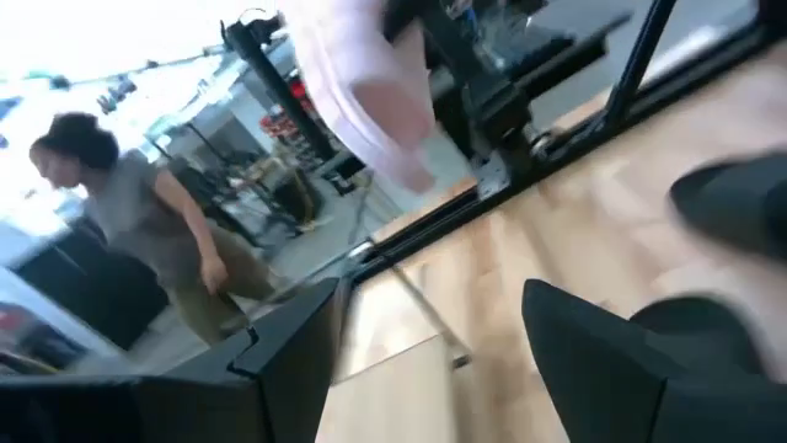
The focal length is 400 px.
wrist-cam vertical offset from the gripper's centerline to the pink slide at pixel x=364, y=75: up: 2 inches
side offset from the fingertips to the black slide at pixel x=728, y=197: right: 10 inches
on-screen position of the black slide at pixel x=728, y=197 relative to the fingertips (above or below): above
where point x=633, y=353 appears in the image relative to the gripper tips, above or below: below
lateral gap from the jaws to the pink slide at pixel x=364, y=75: left: 1 inch
